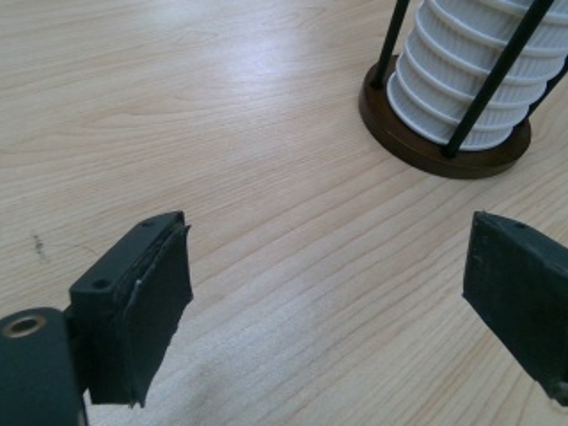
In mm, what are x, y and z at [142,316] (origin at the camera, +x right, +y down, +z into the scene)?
(-26, 19, 72)

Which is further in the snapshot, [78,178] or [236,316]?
[78,178]

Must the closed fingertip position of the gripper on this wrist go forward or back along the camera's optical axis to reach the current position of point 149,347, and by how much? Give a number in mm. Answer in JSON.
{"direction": "back", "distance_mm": 39}

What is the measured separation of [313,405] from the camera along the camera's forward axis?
0.464ft

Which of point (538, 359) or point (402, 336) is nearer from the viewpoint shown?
point (538, 359)

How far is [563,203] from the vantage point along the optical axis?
0.716 ft

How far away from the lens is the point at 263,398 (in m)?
0.14

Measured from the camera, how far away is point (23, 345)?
0.189ft

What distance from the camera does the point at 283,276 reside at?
0.17 metres

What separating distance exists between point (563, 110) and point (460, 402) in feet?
0.76

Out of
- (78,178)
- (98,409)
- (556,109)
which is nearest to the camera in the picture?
(98,409)

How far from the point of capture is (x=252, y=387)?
143mm

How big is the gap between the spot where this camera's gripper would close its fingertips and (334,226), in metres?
0.08

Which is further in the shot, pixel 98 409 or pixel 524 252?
pixel 98 409

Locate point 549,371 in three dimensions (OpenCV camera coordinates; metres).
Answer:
(0.050, 0.030, 0.071)

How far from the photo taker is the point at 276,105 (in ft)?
0.77

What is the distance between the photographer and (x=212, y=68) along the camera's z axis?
249 mm

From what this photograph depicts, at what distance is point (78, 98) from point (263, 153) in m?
0.11

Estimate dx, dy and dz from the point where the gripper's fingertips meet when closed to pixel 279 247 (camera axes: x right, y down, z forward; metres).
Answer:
(-0.012, 0.008, 0.065)

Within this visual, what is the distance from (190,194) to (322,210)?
0.215ft

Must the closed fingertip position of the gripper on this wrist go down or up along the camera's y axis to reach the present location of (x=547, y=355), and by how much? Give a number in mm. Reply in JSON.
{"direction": "down", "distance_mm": 19}

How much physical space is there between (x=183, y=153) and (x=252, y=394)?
0.408 ft

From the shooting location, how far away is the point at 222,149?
0.21 metres

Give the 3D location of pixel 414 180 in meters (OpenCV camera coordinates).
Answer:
(0.073, -0.018, 0.214)

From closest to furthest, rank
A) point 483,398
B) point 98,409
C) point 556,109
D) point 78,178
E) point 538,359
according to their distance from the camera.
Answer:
point 538,359
point 98,409
point 483,398
point 78,178
point 556,109

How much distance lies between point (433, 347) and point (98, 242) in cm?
15.1

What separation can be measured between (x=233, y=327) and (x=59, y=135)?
13.8 centimetres
